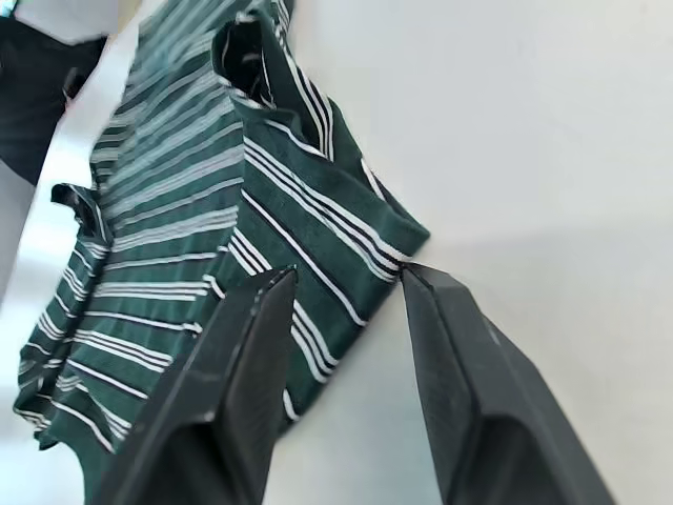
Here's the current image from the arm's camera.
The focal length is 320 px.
Give me the range from the camera to pixel (327,415). Report lengths in centimetres. Round it. Spell it out.
Eleven centimetres
Give me the range from the camera to pixel (130,241). Report lengths in centimetres. Round it. Spell it out.
Twenty-seven centimetres
Give me the range from the camera to pixel (262,470). Report lengths in centimetres. Round it. Spell it out.
Seven centimetres
Give me the range from the camera to pixel (477,237). Report lengths in centimetres. Round it. Spell it out.
Nine centimetres
